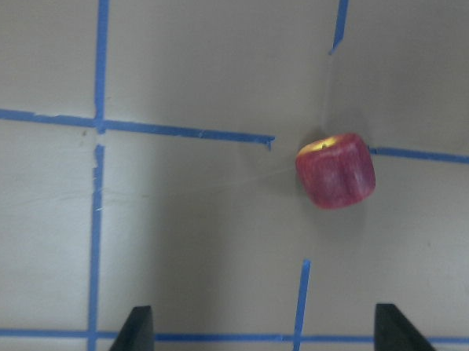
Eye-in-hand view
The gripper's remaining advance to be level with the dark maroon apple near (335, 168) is 0.20 meters.
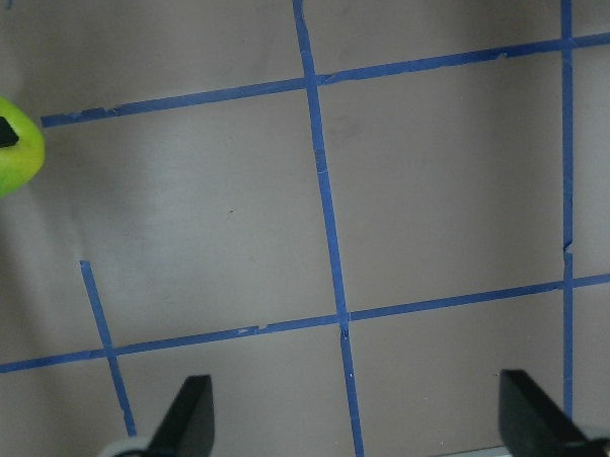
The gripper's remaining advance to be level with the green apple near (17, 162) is 0.22 meters.
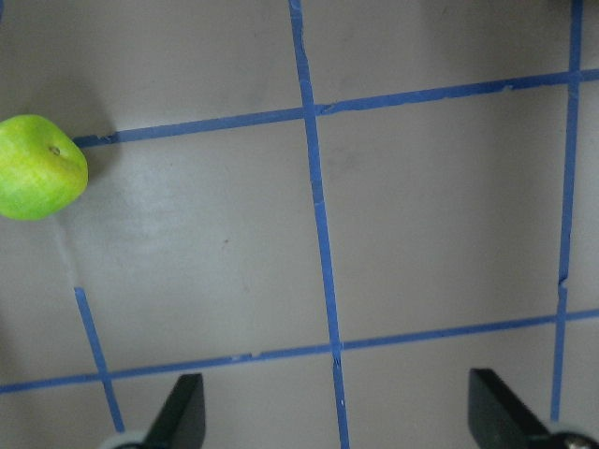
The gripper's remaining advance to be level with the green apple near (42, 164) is 0.18 meters.
